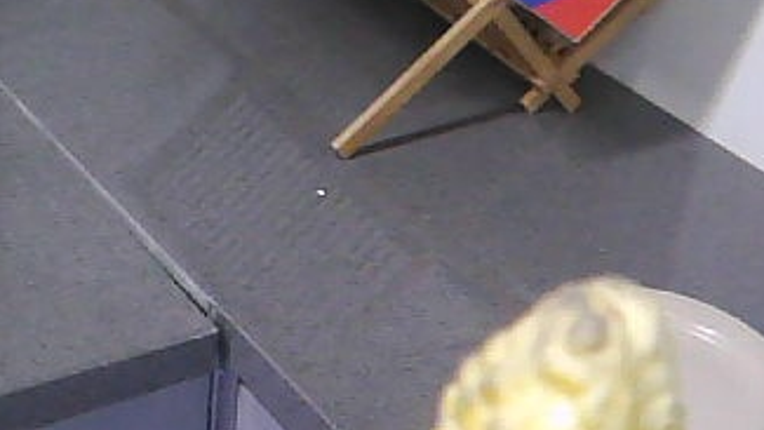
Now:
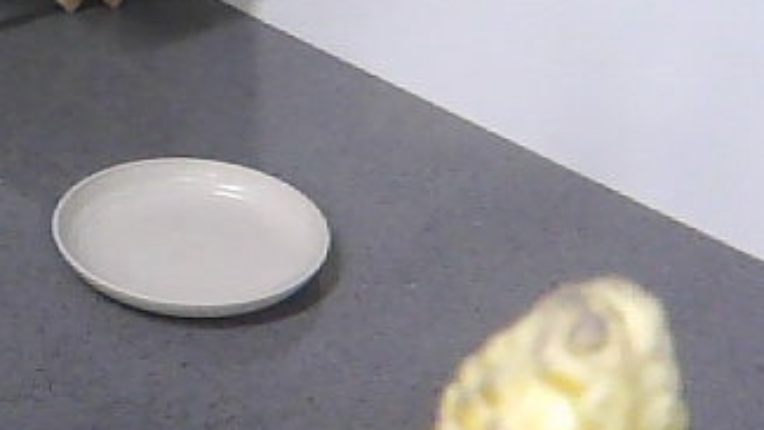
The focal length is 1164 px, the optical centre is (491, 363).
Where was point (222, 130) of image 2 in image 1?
[675, 255]
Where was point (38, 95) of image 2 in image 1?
[503, 198]
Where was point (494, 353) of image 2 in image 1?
moved
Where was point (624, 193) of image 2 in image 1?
out of view
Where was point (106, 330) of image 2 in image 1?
out of view
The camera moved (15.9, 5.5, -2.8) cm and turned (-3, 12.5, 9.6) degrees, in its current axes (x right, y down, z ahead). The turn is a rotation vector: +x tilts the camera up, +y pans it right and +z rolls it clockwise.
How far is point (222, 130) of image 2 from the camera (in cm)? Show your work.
In image 1: (675, 255)
Lens distortion: small
With the camera's turn undone = (675, 255) rotated by (3, -12.5, -9.6) degrees = (395, 186)
Shift in x = 395 - 222 = 173 px
Pixels from centre = 395 - 491 = -96 px
Depth = (focal length * move right - pixels from centre * move ahead) / shift = (1164 * 15.9 - (-96) * (-2.8)) / 173 = (18507.6 - 268.8) / 173 = 18238.8 / 173 = 105.4 cm
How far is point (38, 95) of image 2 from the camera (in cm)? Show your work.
In image 1: (503, 198)
Lens distortion: small
With the camera's turn undone = (503, 198) rotated by (3, -12.5, -9.6) degrees = (211, 153)
Shift in x = 211 - 38 = 173 px
Pixels from centre = 211 - 491 = -280 px
Depth = (focal length * move right - pixels from centre * move ahead) / shift = (1164 * 15.9 - (-280) * (-2.8)) / 173 = (18507.6 - 784) / 173 = 17723.6 / 173 = 102.4 cm
